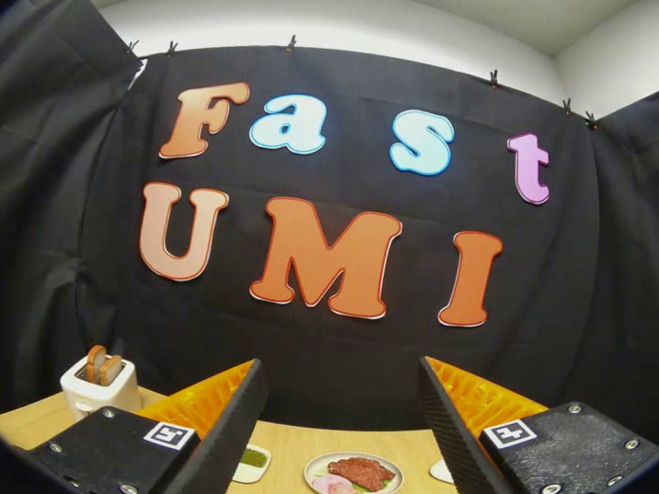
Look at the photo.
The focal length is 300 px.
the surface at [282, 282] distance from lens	31 inches
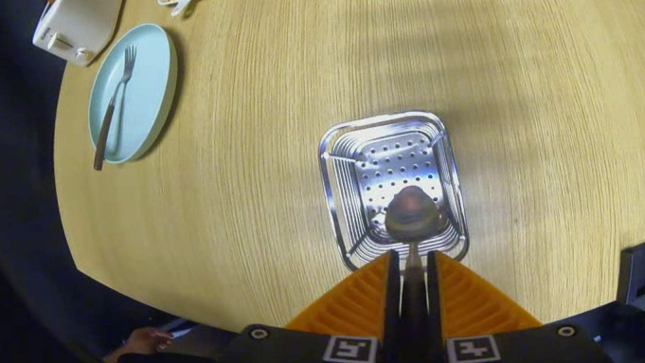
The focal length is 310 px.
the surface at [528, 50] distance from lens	9 inches
